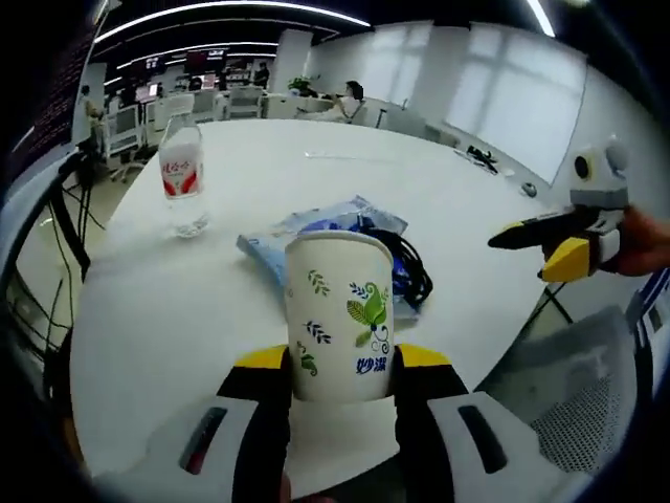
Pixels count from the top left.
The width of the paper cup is 0.052m.
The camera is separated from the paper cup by 0.102m.
